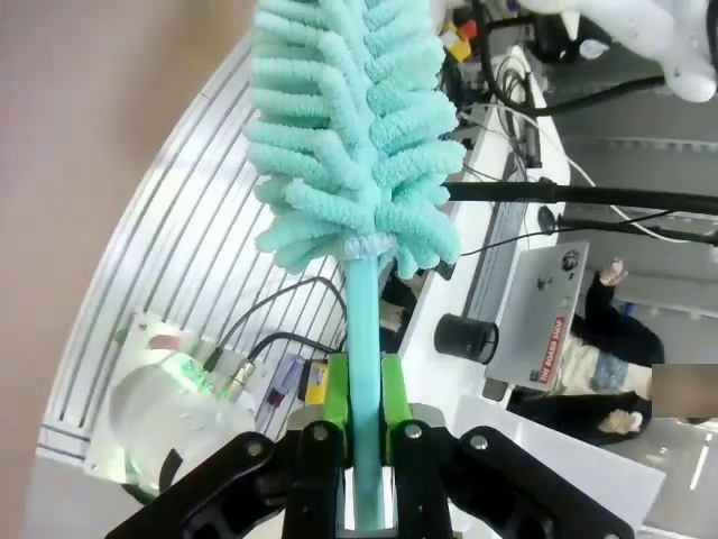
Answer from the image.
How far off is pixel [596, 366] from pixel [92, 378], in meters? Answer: Just about 1.658m.
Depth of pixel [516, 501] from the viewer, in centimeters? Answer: 8.6cm.
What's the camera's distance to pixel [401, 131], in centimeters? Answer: 11.7cm from the camera.
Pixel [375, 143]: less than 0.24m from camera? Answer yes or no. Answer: yes
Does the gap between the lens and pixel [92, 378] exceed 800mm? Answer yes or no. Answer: no
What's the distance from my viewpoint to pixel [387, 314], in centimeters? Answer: It's about 74.7cm away.
